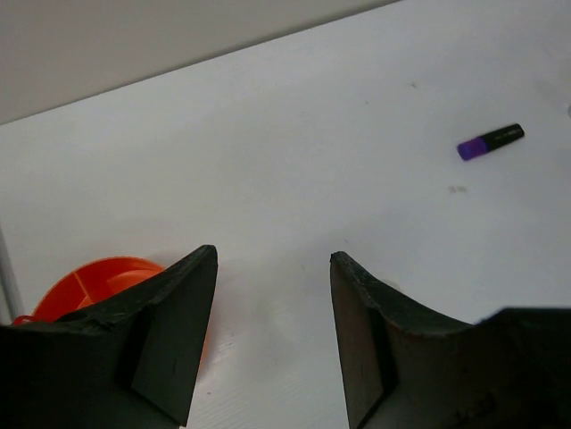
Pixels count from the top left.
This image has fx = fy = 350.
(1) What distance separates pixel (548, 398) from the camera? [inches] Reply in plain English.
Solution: Along the camera's viewing axis, pixel (548, 398) is 1.2 inches out.
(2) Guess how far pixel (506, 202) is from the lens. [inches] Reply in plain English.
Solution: The depth of pixel (506, 202) is 18.7 inches.
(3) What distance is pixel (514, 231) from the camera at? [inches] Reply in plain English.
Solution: Pixel (514, 231) lies at roughly 18.3 inches from the camera.
